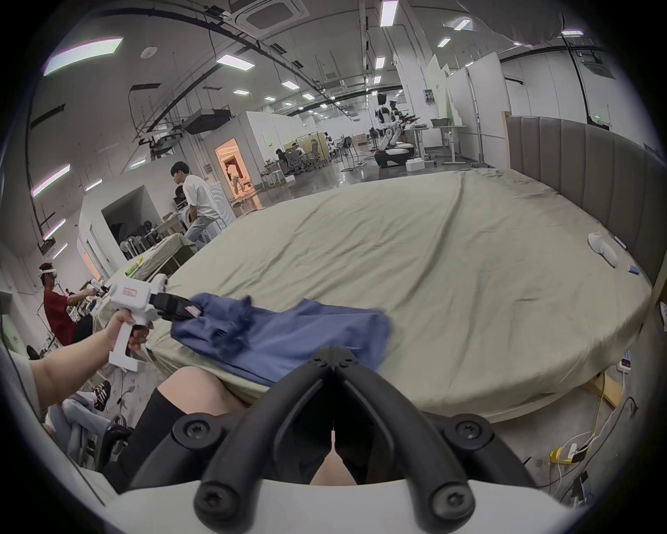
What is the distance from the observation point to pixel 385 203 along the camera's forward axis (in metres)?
0.738

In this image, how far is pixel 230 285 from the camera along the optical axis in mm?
542

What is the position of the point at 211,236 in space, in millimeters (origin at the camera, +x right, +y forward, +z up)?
(-1558, 2203, 399)

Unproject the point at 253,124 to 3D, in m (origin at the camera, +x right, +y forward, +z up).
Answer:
(-2.887, 5.584, 5.177)

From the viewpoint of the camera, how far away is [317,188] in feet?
12.214

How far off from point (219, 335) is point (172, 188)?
27.500 feet

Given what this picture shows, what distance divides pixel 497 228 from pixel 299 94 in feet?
29.203

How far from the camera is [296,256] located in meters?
0.568

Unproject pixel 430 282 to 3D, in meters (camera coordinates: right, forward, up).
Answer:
(0.184, 0.346, -0.029)

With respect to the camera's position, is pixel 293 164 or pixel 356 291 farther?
pixel 293 164

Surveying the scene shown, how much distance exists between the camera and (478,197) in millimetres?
584

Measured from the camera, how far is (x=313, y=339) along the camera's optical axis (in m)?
0.279

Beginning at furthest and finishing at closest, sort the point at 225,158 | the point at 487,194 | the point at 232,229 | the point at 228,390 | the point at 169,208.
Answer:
the point at 225,158 → the point at 169,208 → the point at 232,229 → the point at 487,194 → the point at 228,390

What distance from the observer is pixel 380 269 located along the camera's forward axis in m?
0.413

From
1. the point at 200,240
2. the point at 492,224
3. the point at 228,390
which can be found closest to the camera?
the point at 228,390

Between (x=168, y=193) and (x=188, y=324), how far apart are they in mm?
8158

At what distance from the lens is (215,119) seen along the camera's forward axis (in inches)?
191.19

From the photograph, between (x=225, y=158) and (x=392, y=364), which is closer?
(x=392, y=364)

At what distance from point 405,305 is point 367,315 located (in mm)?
76

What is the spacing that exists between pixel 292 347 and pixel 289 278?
23.2 cm

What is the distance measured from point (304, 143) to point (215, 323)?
7632 millimetres

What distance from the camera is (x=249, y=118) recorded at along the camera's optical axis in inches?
210.25

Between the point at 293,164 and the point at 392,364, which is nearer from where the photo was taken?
the point at 392,364
